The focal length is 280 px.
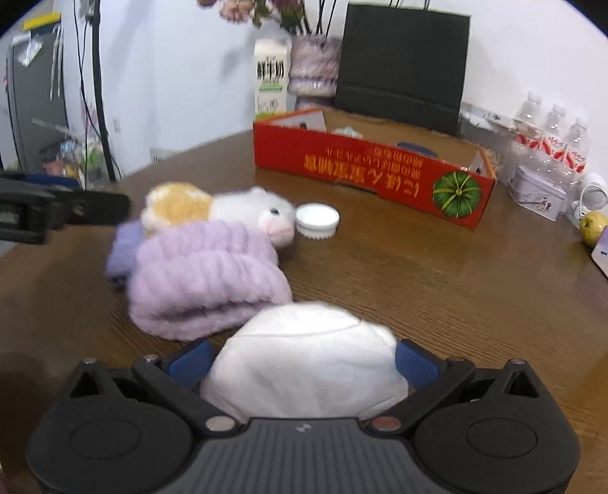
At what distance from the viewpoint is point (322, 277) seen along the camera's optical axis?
22.3cm

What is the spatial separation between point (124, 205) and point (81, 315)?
115 mm

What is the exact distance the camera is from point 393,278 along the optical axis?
0.742 ft

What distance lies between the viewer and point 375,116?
0.489 metres

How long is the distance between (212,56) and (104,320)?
3.036 feet

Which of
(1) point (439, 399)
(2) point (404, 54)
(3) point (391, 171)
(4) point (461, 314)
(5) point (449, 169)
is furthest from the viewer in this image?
(2) point (404, 54)

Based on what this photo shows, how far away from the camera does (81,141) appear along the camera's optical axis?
47.18 inches

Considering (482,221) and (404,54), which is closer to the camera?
(482,221)

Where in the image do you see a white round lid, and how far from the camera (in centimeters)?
[317,220], 25.6 centimeters

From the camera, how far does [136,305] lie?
13.6 centimetres

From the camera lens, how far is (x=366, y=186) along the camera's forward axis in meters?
0.340

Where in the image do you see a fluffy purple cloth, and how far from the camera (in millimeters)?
(205, 274), 143 millimeters

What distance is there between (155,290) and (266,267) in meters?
0.066

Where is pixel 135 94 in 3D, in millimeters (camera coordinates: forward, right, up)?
(957, -804, 856)

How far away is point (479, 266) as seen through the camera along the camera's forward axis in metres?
0.247

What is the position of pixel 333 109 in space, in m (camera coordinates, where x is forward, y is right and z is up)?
(0.557, 0.063, 0.370)

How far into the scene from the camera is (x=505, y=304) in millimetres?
207

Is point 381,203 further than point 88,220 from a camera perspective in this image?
Yes

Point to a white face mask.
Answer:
[304, 361]

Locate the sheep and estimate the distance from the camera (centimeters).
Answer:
[213, 209], 18.9 centimeters

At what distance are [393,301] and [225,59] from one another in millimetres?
905
